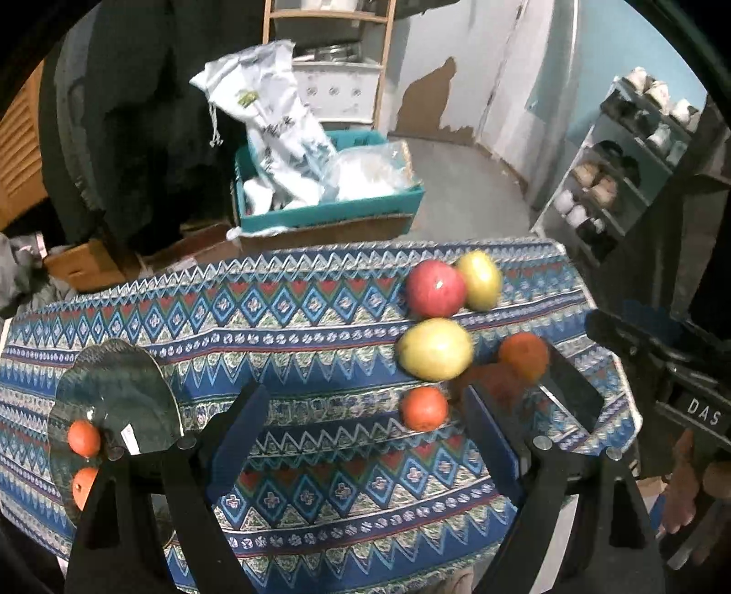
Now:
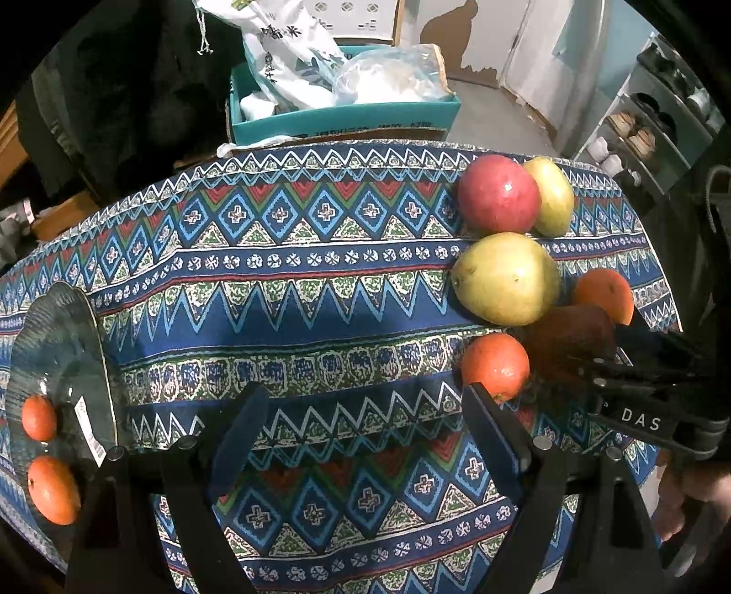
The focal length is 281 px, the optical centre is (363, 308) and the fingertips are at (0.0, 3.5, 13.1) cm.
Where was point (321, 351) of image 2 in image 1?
[312, 397]
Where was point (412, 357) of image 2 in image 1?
[370, 402]
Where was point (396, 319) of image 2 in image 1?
[360, 377]
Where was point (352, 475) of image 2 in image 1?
[331, 474]
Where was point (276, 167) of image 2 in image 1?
[279, 268]
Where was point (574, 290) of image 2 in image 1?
[500, 350]
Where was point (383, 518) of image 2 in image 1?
[351, 504]
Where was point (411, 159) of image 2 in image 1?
[375, 260]
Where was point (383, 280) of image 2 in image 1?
[352, 352]
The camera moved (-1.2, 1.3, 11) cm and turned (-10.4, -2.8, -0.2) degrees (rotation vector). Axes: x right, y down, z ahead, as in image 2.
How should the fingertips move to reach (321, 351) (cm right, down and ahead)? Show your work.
In image 1: (312, 397)
Lens distortion: small
Corrected for the turn = (312, 397) rotated by (10.4, 2.8, 0.2) degrees = (328, 343)
Disparity in y = 343 - 351 = -8 px, too small to triangulate
Depth: about 17.4 cm
Right of the camera = (x - centre x) * depth / focal length = (321 - 363) * 17.4 / 281 = -2.6 cm
Down from the camera = (y - centre y) * depth / focal length = (351 - 308) * 17.4 / 281 = 2.7 cm
From the fingertips = (right, down, depth) - fingertips = (-2.6, 2.7, 17.4) - (0.0, 3.5, 13.1) = (-2.6, -0.8, 4.3) cm
Between the fingers? no
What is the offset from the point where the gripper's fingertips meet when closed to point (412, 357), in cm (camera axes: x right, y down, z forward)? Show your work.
In image 1: (370, 402)
Lens distortion: small
Corrected for the turn = (370, 402) rotated by (10.4, 2.8, 0.2) degrees = (383, 348)
Disparity in x = 383 - 412 = -29 px
Pixels from centre = 383 - 363 = 20 px
Depth = (focal length * move right - pixels from centre * move ahead) / disparity = (281 * (-1.2) - 20 * 11) / (-29) = (-337.2 - 220) / (-29) = -557.2 / (-29) = 19.2 cm
Right of the camera = (x - centre x) * depth / focal length = (412 - 363) * 19.2 / 281 = 3.3 cm
Down from the camera = (y - centre y) * depth / focal length = (357 - 308) * 19.2 / 281 = 3.3 cm
From the fingertips = (right, down, depth) - fingertips = (3.3, 3.3, 19.2) - (0.0, 3.5, 13.1) = (3.3, -0.2, 6.1) cm
Between the fingers? no
